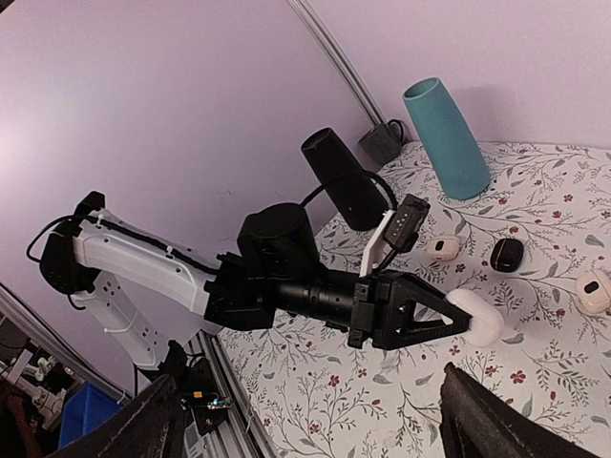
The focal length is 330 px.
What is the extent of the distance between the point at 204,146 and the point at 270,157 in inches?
6.40

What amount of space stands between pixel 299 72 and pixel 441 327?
0.70m

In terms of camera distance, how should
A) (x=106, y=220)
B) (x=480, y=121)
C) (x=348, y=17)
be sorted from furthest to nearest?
1. (x=348, y=17)
2. (x=480, y=121)
3. (x=106, y=220)

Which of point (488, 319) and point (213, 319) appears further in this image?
point (213, 319)

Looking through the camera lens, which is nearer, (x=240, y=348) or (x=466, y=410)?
(x=466, y=410)

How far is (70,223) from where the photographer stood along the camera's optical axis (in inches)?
12.55

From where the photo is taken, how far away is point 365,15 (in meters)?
0.61

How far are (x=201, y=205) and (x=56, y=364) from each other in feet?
3.20

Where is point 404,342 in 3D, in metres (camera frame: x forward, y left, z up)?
(0.271, -0.087, -0.103)

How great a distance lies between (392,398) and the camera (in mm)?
361

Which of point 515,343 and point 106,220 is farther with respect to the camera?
point 106,220

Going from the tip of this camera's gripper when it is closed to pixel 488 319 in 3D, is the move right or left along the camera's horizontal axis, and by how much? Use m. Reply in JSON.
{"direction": "right", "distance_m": 0.159}

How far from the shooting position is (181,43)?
61.9 cm

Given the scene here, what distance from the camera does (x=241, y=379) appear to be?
554 millimetres

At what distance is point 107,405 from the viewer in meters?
0.63

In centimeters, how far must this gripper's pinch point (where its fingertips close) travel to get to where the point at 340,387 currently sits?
37.3

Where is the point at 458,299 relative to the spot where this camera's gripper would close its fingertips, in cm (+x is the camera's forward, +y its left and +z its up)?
(17.4, -13.5, -1.2)

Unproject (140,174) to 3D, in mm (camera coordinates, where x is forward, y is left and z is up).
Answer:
(645, 365, 117)

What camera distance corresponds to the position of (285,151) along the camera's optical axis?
787 millimetres

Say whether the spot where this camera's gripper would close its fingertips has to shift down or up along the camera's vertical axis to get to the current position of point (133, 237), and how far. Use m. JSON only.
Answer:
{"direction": "up", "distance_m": 0.041}

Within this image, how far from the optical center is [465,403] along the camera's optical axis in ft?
0.25

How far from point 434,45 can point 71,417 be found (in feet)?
4.08

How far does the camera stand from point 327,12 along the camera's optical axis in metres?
0.68

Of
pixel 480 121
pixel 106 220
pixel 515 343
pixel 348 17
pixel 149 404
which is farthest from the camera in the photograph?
pixel 348 17

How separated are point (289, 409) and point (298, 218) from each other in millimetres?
315

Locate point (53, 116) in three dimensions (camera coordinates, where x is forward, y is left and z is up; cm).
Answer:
(52.7, 54.5, 23.8)

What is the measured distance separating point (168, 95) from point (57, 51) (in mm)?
294
